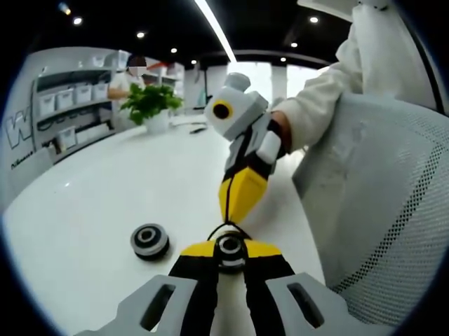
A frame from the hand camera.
[request] What's the straight distance from the green potted plant at (147,104) over to the small round silver metal wheel at (230,245)?
[reply] 30.4 in.
[request] In this picture, how far from the camera is pixel (168,264)?
[reply] 4.6 in.
[request] So how far away from us is pixel (259,214) in this picture?
[reply] 7.2 in.
[request] How far is the green potted plant at (147,104) from where the picture was taken?
[reply] 24.7 in.
[request] How far is the small round silver metal wheel at (230,245) from where the picture was taken?
[reply] 4.8 in.
[request] Pixel (143,208) is how far from pixel (168,264)?
[reply] 4.2 in.
[request] How far off is pixel (143,208) from whoever took this picture?
[reply] 7.5 in.
